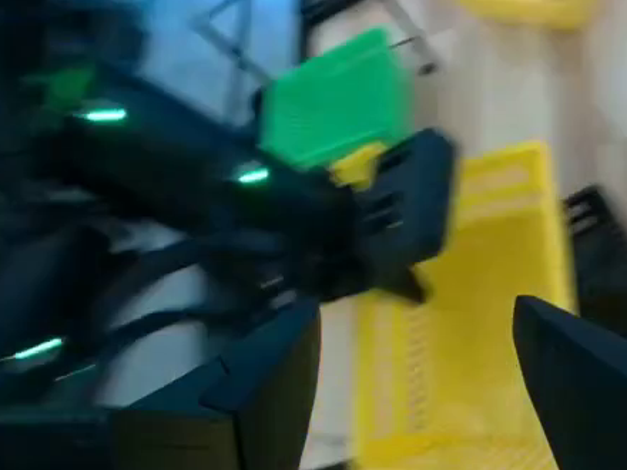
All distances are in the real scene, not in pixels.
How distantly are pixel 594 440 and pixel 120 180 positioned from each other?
0.179 metres

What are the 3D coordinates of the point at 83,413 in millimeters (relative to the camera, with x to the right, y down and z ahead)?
(-18, 14, 39)

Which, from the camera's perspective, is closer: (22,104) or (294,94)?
(22,104)

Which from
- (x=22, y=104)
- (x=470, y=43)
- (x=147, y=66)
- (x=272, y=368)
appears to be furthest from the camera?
(x=147, y=66)

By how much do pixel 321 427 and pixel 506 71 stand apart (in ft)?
1.296

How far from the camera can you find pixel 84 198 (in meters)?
0.193

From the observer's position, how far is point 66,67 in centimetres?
18.1

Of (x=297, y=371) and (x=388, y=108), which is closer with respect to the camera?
(x=297, y=371)

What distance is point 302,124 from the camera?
477 millimetres

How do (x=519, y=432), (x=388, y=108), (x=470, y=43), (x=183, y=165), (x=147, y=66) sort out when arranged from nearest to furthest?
(x=183, y=165), (x=519, y=432), (x=388, y=108), (x=470, y=43), (x=147, y=66)

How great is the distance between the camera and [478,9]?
0.462 m

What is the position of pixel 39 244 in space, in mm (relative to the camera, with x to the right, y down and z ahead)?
(-99, 3, 182)

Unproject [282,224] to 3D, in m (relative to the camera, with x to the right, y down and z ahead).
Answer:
(-0.013, -0.005, 0.213)

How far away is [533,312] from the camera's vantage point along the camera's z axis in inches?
3.59

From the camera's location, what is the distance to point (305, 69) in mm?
496

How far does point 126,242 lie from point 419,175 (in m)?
0.123

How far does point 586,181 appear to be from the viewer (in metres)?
0.365

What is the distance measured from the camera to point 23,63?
0.540 feet

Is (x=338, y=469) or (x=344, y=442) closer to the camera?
(x=338, y=469)

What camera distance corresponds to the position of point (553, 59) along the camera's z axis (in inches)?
16.20

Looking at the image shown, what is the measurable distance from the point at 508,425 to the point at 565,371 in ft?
0.755

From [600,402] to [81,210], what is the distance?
7.37 inches

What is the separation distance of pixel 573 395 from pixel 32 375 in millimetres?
180
